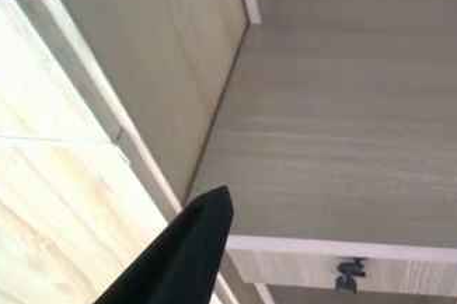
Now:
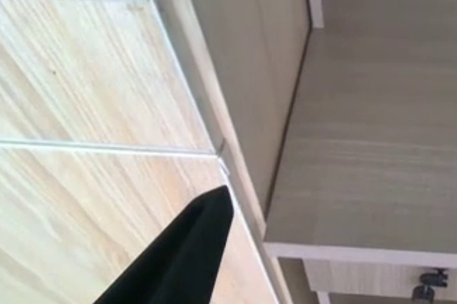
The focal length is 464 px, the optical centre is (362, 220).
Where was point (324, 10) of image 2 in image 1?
[260, 6]
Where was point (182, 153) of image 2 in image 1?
[79, 142]
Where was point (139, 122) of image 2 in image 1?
[29, 111]
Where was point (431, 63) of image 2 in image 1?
[363, 58]
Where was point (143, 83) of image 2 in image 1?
[22, 72]
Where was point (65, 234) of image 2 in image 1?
out of view
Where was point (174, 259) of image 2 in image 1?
on the gripper
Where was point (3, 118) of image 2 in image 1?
out of view
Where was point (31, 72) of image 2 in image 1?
out of view
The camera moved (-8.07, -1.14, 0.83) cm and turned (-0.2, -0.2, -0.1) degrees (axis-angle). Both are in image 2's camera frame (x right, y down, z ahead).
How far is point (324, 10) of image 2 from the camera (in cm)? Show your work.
Same point in image 1: (260, 6)
Lens distortion: small
With the camera's turn undone = (260, 6) rotated by (0.2, 0.2, 0.1) degrees = (262, 4)
Shift in x = 262 - 324 = -62 px
Pixels from centre = 262 - 362 = -100 px
Depth = (focal length × move right - pixels from centre × move ahead) / shift = (464 × (-8.07) - (-100) × 0.83) / (-62) = (-3744.48 - (-83)) / (-62) = -3661.48 / (-62) = 59.1 cm
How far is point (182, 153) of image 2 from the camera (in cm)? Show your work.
Same point in image 1: (79, 142)
Lens distortion: small
With the camera's turn undone = (79, 142) rotated by (0.2, 0.2, 0.1) degrees = (81, 140)
Shift in x = 81 - 182 = -101 px
Pixels from centre = 81 - 362 = -281 px
Depth = (focal length × move right - pixels from centre × move ahead) / shift = (464 × (-8.07) - (-281) × 0.83) / (-101) = (-3744.48 - (-233.23)) / (-101) = -3511.25 / (-101) = 34.8 cm
